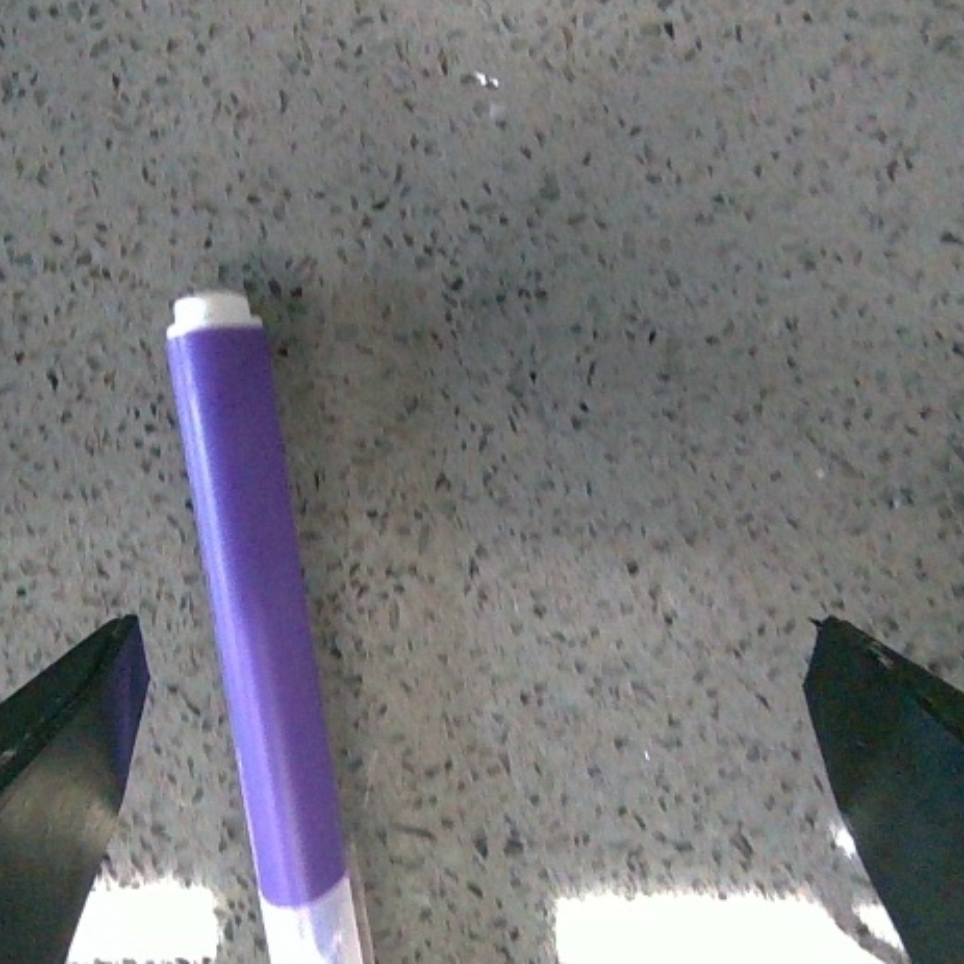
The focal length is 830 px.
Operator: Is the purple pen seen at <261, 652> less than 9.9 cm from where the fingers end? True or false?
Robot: True
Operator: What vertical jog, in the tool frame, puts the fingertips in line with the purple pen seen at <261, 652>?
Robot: 2.1 cm down
